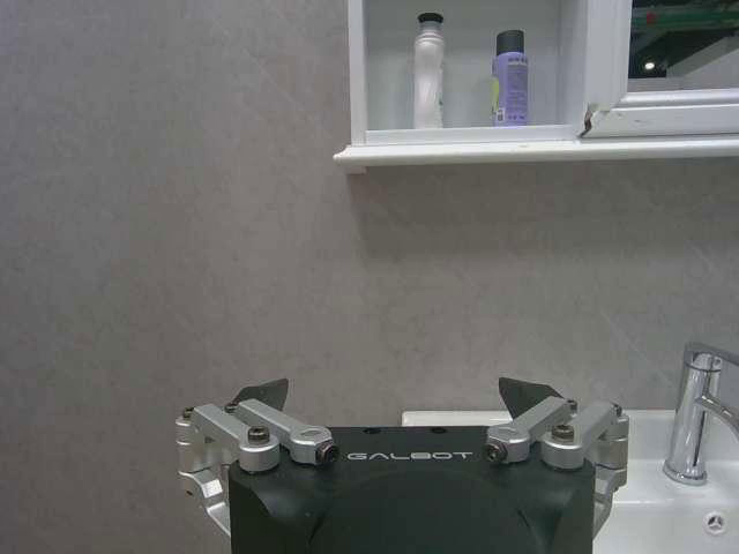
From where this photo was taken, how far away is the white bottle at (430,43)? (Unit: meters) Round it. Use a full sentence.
The distance from the camera to the white bottle at (430,43) is 0.57 meters.
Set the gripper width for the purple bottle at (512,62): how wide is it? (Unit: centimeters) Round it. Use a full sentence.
The breadth of the purple bottle at (512,62) is about 4 centimeters.
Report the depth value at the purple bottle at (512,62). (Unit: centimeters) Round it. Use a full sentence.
Along the camera's viewing axis, the purple bottle at (512,62) is 56 centimeters out.
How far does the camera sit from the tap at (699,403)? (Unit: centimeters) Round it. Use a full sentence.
The tap at (699,403) lies at roughly 59 centimeters from the camera.
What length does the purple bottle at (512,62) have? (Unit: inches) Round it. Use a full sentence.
The real-world length of the purple bottle at (512,62) comes to approximately 5 inches.
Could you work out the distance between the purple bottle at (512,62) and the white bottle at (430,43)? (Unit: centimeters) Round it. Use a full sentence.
A straight line from the purple bottle at (512,62) to the white bottle at (430,43) would be 10 centimeters long.
